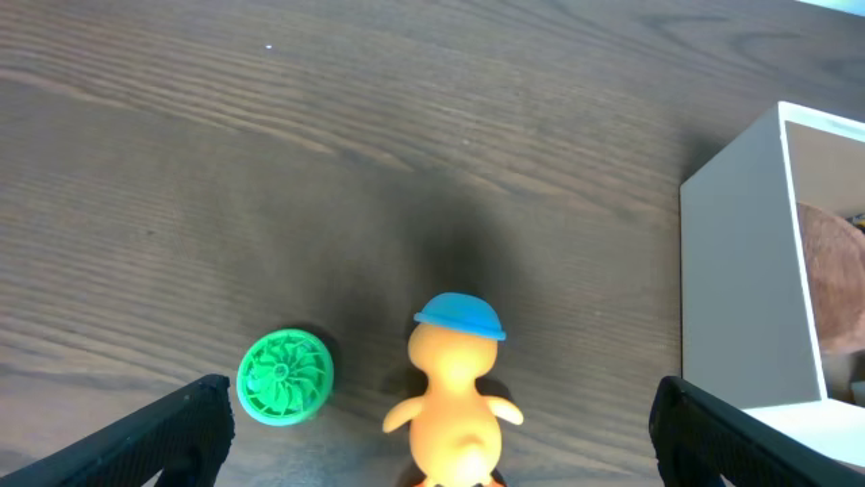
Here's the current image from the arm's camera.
Prompt: If x-coordinates increased from the right edge toward the left edge, would the brown plush have a higher x-coordinate than the duck?
Response: no

Prompt: If I crop the image to keep only what lies right of the gripper, will the brown plush still be in the crop?
Response: yes

